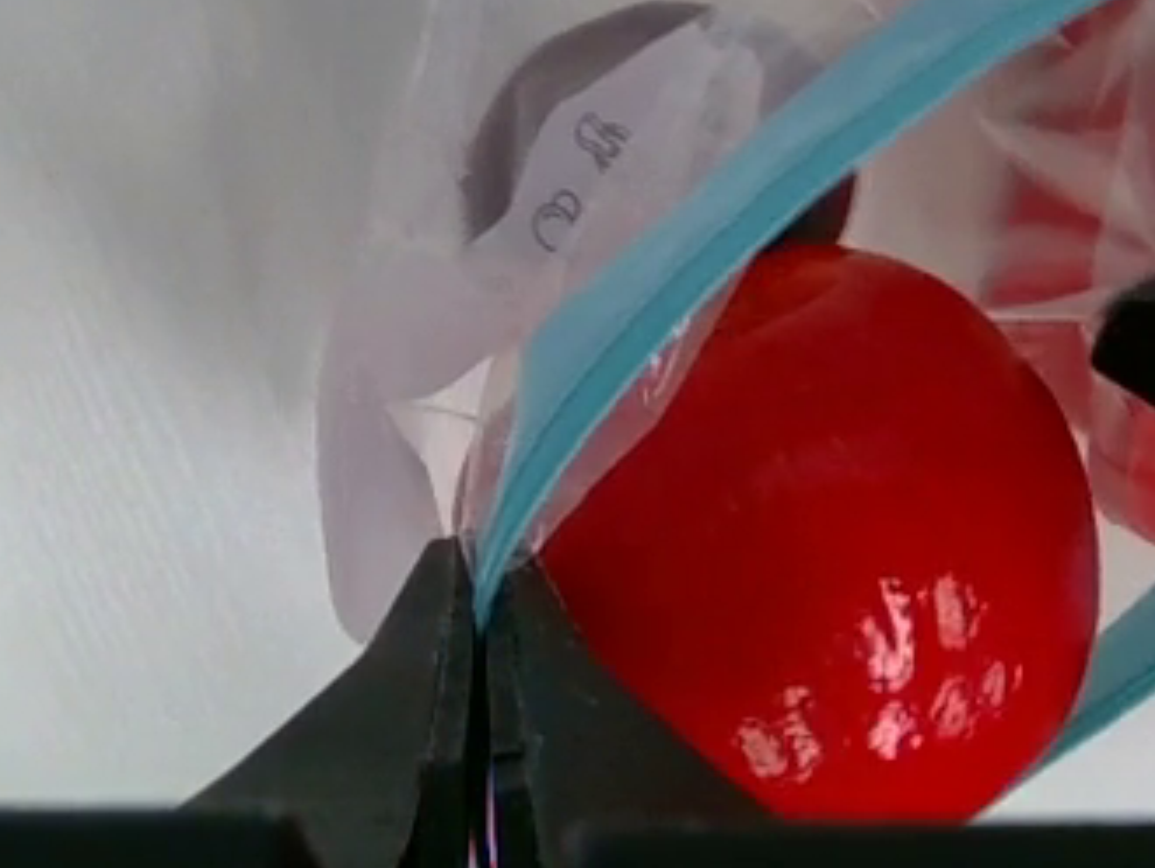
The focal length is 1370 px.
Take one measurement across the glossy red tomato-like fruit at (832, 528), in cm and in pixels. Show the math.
Physical size ≈ 6.0 cm
Edges: (668, 407), (1068, 702)
Size in pixels = sqrt((1068 - 668)^2 + (702 - 407)^2) = 497 px
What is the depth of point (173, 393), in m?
0.287
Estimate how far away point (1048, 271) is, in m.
0.332
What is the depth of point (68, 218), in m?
0.271
